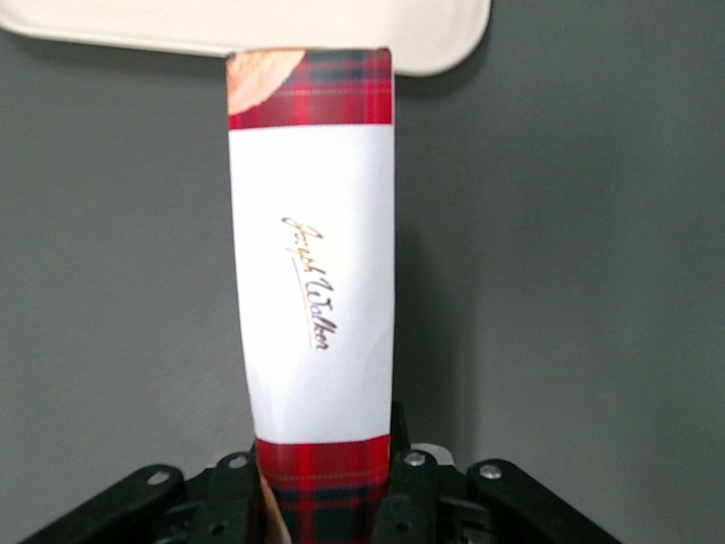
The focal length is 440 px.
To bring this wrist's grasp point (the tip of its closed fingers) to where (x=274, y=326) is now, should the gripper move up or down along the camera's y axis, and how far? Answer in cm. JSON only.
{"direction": "up", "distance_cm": 4.0}

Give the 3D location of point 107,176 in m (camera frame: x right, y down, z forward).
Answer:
(-0.136, -0.054, 0.230)

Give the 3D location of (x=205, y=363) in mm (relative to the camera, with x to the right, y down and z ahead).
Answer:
(-86, 46, 235)

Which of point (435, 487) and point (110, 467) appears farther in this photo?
point (110, 467)

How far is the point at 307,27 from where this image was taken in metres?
0.22

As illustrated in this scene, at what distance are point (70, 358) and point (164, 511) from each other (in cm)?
17.4

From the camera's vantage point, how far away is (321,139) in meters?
0.10

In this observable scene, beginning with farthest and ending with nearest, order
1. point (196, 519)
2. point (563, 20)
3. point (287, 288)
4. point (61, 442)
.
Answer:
1. point (61, 442)
2. point (563, 20)
3. point (287, 288)
4. point (196, 519)

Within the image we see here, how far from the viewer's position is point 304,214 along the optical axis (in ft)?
0.35

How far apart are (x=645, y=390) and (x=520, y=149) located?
0.14 meters

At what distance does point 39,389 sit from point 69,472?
0.05 metres

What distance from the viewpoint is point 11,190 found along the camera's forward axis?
23.2cm

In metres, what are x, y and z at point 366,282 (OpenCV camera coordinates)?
(0.000, 0.001, 0.109)

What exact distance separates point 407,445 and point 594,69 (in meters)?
0.21

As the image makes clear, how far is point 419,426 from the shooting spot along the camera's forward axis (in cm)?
23.4

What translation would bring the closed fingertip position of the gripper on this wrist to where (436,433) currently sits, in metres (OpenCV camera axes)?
(0.050, 0.031, 0.070)

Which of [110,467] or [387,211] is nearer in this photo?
[387,211]

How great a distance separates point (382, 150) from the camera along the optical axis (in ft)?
0.35

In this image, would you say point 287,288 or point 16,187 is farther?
point 16,187

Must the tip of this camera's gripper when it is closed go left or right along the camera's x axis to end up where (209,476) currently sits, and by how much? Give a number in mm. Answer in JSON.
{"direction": "left", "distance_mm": 28}

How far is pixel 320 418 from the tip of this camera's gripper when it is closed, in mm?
57

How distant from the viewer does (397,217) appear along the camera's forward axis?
0.741 ft

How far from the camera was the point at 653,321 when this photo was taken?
0.23 m

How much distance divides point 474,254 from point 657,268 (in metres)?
0.10

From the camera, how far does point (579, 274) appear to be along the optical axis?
0.23 metres

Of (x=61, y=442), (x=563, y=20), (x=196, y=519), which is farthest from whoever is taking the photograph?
(x=61, y=442)

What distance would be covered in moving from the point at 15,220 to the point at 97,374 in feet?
0.30
